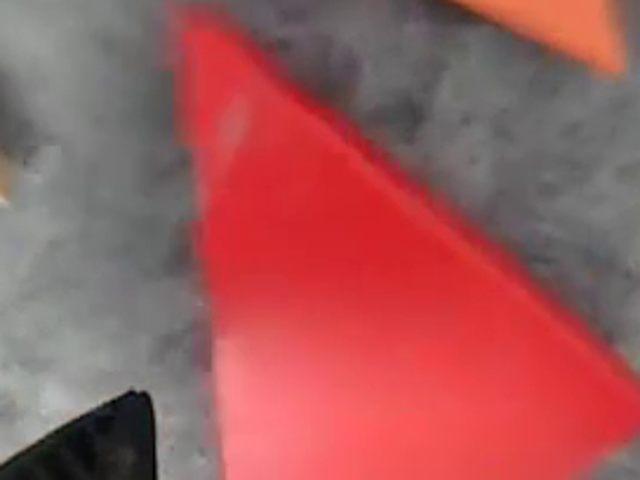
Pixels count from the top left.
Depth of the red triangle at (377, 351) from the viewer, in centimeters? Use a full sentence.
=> Along the camera's viewing axis, the red triangle at (377, 351) is 11.7 centimeters out.
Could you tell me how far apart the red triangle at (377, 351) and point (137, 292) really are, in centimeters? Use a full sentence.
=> Going straight from the red triangle at (377, 351) to point (137, 292) covers 2.9 centimeters.
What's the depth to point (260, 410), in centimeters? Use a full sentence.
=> The estimated depth of point (260, 410) from the camera is 11.9 centimeters.
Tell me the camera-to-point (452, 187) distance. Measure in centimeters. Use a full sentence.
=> From the viewpoint of this photo, point (452, 187) is 12.1 centimeters away.
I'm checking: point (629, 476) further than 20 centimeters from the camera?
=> no
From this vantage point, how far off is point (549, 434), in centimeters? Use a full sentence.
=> Point (549, 434) sits 12.1 centimeters from the camera.
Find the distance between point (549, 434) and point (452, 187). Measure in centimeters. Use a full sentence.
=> Taking depth into account, point (549, 434) and point (452, 187) are 3.0 centimeters apart.
